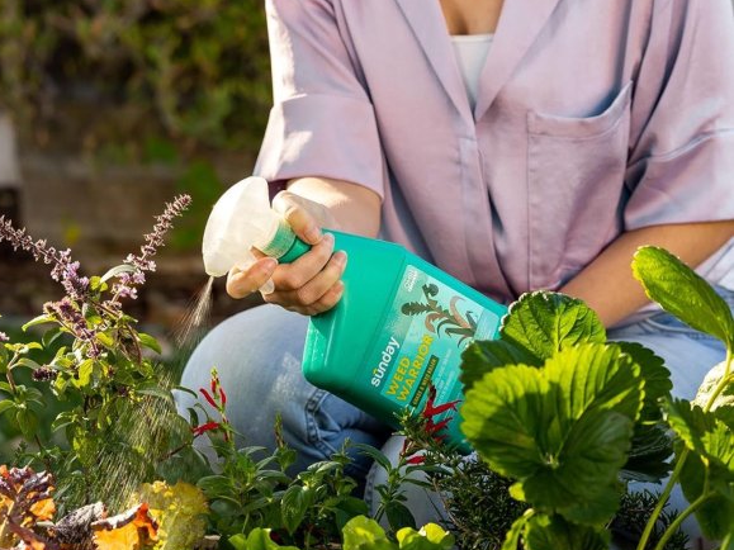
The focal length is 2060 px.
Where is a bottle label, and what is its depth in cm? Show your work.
Position in the image: (426, 340)
Edge pixels: (392, 403), (454, 289)
Size in pixels = sqrt((454 - 392)^2 + (403 - 289)^2) = 130 px
Real size: about 11.9 cm
Depth = focal length * real size / size in pixels = 2060 * 11.9 / 130 = 188.6 cm
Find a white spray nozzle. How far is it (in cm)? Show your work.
Position in the image: (238, 227)
Edge pixels: (214, 276), (263, 179)
Size in pixels = sqrt((263 - 214)^2 + (276 - 179)^2) = 109 px
Real size: about 9.5 cm
Depth = focal length * real size / size in pixels = 2060 * 9.5 / 109 = 179.5 cm
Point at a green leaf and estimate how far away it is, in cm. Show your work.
Position in the image: (558, 427)
Edge pixels: (477, 450), (640, 403)
Size in pixels = sqrt((640 - 477)^2 + (450 - 403)^2) = 170 px
Real size: about 11.7 cm
Depth = focal length * real size / size in pixels = 2060 * 11.7 / 170 = 141.8 cm
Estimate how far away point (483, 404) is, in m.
1.413
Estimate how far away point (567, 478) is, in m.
1.404
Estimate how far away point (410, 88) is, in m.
2.231
